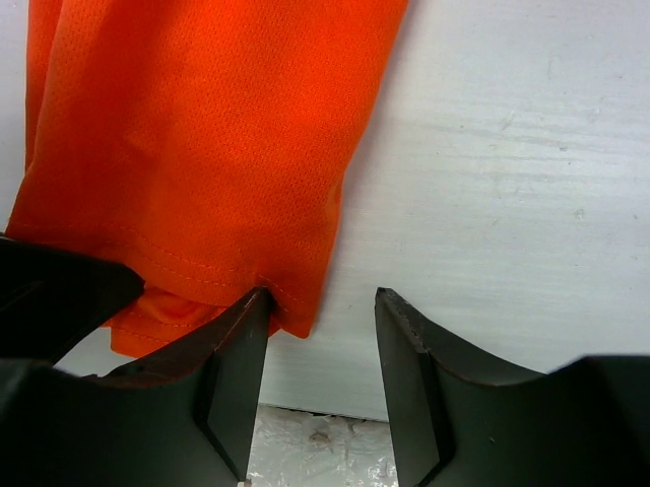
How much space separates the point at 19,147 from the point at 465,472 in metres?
0.190

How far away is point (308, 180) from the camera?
5.03 inches

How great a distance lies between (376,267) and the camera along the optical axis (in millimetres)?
149

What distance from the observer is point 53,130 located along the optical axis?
11.8cm

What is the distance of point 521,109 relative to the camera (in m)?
0.138

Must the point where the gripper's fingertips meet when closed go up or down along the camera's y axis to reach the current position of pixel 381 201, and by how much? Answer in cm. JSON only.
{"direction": "up", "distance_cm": 3.6}

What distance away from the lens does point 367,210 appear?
0.484ft

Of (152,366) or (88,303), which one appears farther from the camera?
(88,303)

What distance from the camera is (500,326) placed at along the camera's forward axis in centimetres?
14.7

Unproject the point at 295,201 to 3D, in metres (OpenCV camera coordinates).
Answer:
(-0.008, -0.013, 0.129)

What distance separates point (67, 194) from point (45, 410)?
109 millimetres

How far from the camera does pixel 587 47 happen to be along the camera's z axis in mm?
133

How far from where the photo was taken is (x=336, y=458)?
15.9cm

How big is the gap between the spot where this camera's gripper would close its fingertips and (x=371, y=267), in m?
0.022

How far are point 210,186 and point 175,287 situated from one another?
3.9cm

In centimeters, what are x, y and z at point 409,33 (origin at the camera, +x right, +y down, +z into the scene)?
(3.1, -7.3, 13.9)

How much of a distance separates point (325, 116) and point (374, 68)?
23mm

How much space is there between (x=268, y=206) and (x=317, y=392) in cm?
7.8

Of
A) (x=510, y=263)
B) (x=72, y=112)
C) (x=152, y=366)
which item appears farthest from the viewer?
(x=510, y=263)

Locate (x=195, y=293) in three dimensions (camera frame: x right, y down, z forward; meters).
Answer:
(-0.044, 0.018, 0.138)

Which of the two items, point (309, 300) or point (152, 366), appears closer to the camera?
point (152, 366)

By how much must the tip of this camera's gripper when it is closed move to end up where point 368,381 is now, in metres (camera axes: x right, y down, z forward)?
(0.018, 0.034, 0.006)

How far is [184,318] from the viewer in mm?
144

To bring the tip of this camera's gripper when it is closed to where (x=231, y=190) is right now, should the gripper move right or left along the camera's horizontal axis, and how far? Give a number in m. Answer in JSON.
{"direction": "left", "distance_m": 0.029}

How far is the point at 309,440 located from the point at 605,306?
0.122m

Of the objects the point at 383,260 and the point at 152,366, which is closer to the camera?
the point at 152,366

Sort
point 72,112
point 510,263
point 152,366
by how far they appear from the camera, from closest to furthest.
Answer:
point 152,366 → point 72,112 → point 510,263
